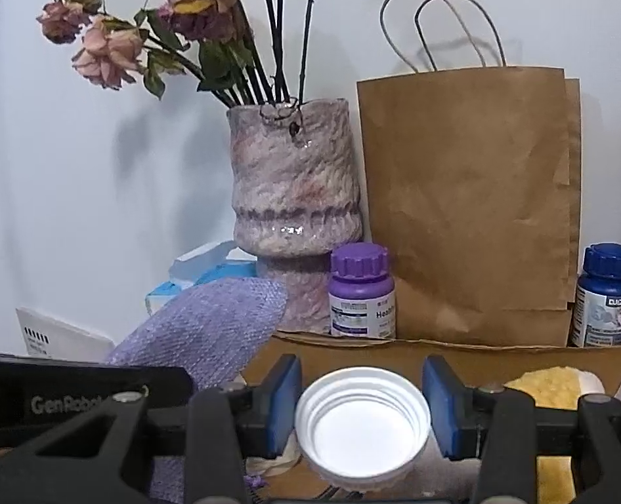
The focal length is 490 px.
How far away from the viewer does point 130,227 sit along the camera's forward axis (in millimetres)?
775

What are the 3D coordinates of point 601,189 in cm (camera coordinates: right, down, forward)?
(28.7, -6.4, 42.0)

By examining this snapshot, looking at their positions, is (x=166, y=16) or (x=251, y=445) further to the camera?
(x=166, y=16)

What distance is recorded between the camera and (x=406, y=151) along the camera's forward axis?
17.70 inches

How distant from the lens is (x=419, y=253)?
1.512 feet

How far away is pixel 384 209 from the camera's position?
0.484m

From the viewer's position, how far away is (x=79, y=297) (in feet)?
3.022

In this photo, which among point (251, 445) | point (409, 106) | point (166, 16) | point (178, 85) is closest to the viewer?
point (251, 445)

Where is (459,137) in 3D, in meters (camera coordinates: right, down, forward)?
(0.131, -0.102, 0.410)

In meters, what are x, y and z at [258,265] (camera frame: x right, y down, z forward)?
(-0.056, 0.015, 0.519)

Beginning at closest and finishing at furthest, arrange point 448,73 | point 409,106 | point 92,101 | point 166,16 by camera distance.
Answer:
point 166,16
point 448,73
point 409,106
point 92,101

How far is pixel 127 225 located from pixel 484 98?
23.85 inches

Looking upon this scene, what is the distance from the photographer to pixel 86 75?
1.334 feet

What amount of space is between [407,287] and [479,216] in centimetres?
10.8

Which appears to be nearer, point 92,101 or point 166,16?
point 166,16

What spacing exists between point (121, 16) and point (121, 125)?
179 millimetres

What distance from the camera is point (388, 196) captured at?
0.477 meters

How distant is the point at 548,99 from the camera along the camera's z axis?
0.368 metres

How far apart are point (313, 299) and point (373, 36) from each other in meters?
0.290

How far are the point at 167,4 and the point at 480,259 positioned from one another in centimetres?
35.3

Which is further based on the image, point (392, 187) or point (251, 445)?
point (392, 187)

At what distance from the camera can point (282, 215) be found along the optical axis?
45.8 centimetres

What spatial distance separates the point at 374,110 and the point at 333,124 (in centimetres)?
4.7
